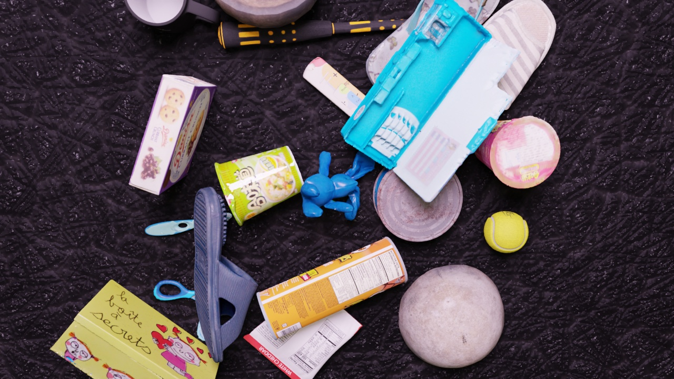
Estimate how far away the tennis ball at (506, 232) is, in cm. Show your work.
Edges: (483, 232), (528, 232)
Physical size across the view ≈ 7.0 cm
Size in the image = 528 − 483 = 45 px
Focal length ≈ 480 px
Depth = focal length × physical size / size in the image = 480 × 7.0 / 45 = 74.7 cm
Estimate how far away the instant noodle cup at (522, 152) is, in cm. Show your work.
Edges: (545, 121), (500, 180)
Physical size across the view ≈ 10.8 cm
Size in the image = √((545 − 500)² + (180 − 121)²) = 74 px
Depth = focal length × physical size / size in the image = 480 × 10.8 / 74 = 70.1 cm
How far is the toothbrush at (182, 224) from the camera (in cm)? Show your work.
Edges: (144, 230), (231, 218)
Physical size across the view ≈ 13.4 cm
Size in the image = √((231 − 144)² + (230 − 218)²) = 88 px
Depth = focal length × physical size / size in the image = 480 × 13.4 / 88 = 73.1 cm
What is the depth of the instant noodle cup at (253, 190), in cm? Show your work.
Edges: (224, 195), (298, 167)
Physical size across the view ≈ 11.6 cm
Size in the image = √((298 − 224)² + (195 − 167)²) = 79 px
Depth = focal length × physical size / size in the image = 480 × 11.6 / 79 = 70.5 cm
